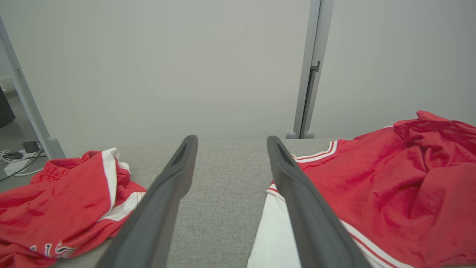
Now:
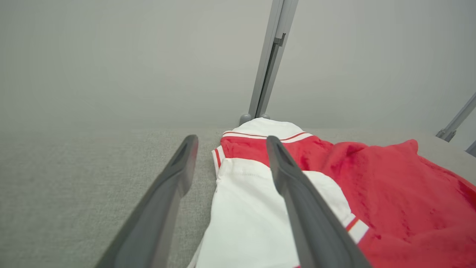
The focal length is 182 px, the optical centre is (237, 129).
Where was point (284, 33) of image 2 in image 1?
[319, 61]
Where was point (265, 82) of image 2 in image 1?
[306, 103]
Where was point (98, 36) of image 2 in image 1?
[182, 81]
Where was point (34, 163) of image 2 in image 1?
[161, 158]
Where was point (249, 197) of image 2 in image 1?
hidden
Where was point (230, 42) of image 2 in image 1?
[274, 74]
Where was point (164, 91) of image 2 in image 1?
[224, 116]
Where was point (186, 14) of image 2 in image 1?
[240, 59]
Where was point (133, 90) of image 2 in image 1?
[202, 117]
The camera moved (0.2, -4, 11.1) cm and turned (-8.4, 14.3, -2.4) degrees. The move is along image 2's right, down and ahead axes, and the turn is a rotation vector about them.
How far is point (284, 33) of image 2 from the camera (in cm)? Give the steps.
Same point in image 1: (319, 61)
Lens distortion: small
With the camera's turn undone = (319, 61) rotated by (8.4, -14.3, 2.4) degrees = (275, 38)
Parallax in x = 275 - 284 = -9 px, too small to triangulate
Estimated depth: about 50.3 cm
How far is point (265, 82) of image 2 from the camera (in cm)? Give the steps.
Same point in image 1: (306, 103)
Lens distortion: small
With the camera's turn undone = (306, 103) rotated by (8.4, -14.3, 2.4) degrees = (260, 79)
Parallax in x = 260 - 265 = -5 px, too small to triangulate
Estimated depth: about 58.9 cm
